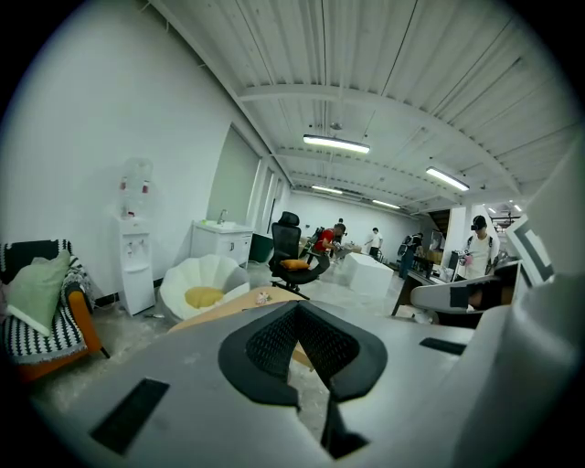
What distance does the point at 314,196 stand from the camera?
15.965 ft

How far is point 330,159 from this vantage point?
9.696 feet

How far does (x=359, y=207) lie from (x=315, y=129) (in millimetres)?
3230

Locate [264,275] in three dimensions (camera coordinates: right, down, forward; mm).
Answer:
(-572, 745, 2437)

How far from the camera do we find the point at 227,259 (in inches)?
59.96

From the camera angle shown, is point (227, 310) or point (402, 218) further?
point (402, 218)

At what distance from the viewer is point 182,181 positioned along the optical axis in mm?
1291

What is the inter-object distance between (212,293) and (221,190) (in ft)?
5.709

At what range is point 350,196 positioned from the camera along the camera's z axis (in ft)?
15.426

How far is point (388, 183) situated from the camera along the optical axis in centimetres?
364.9

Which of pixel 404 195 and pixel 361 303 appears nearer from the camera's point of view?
pixel 361 303

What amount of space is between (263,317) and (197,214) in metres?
2.097

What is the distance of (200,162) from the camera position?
1.464 meters

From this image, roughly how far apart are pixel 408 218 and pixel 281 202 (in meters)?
4.773

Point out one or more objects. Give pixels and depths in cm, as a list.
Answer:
- table (219, 311): 69.0 cm

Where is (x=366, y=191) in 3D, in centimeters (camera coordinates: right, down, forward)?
(247.8, -153.8, 448.8)

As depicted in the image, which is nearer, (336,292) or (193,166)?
(193,166)

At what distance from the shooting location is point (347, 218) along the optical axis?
4.709 meters
